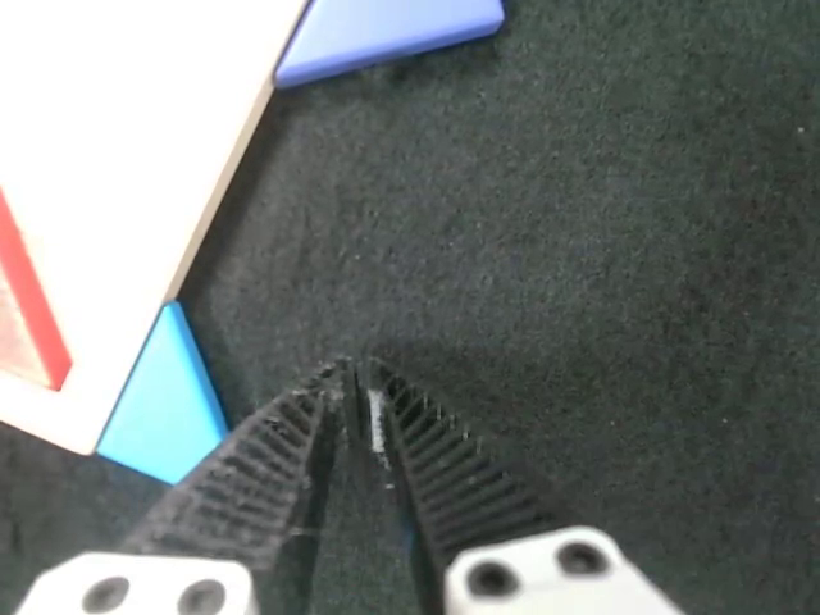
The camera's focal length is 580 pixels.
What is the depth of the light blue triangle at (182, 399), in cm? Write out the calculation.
Real size ≈ 2.1 cm
Endpoints: (131, 375), (224, 419)
Apparent size = √((224 - 131)² + (419 - 375)²) = 103 px
Distance = focal length × real size / apparent size = 580 × 2.1 / 103 = 11.8 cm
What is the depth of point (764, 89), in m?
0.133
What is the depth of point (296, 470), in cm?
9.3
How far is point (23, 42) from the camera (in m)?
0.115
